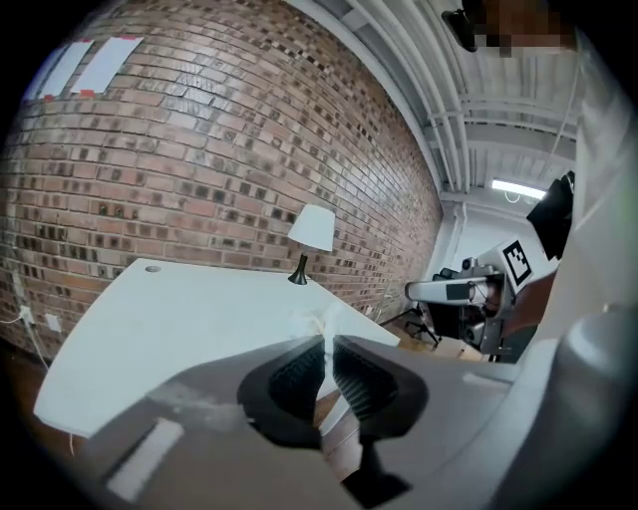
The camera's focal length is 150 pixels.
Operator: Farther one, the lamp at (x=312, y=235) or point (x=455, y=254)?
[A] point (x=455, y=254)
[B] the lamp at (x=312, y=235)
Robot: A
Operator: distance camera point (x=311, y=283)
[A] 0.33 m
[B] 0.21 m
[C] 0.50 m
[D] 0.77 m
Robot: D
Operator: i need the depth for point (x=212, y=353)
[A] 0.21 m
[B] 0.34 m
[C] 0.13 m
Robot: A
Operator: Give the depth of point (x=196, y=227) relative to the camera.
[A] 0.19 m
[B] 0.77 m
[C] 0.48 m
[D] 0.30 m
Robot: C
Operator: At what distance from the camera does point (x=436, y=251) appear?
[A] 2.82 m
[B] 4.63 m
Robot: A
